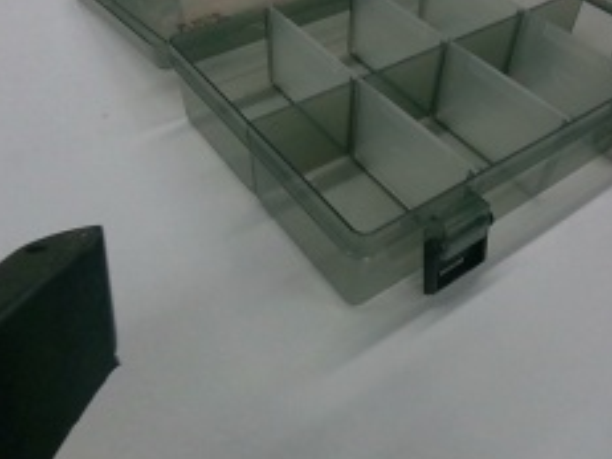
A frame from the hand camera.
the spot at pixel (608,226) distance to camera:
8.7 inches
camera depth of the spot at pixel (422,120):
10.2 inches
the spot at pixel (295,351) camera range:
7.4 inches
